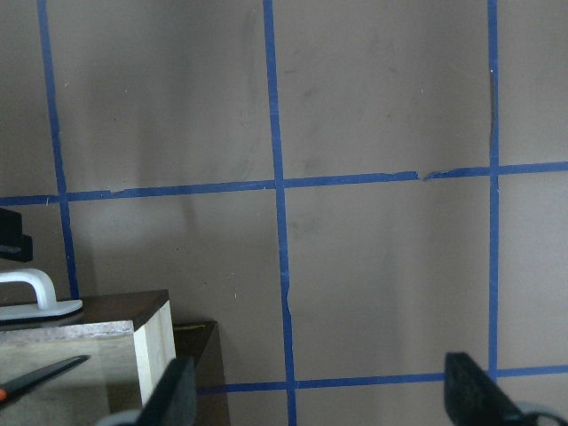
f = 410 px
The vertical component of the scissors at (x=12, y=390)'s offset from the gripper axis, in the wrist image, is 6.4cm down.
Relative to the gripper, the scissors at (x=12, y=390) is on the left.
Along where the gripper points, the separation between its tips and the scissors at (x=12, y=390) is 9.2cm.
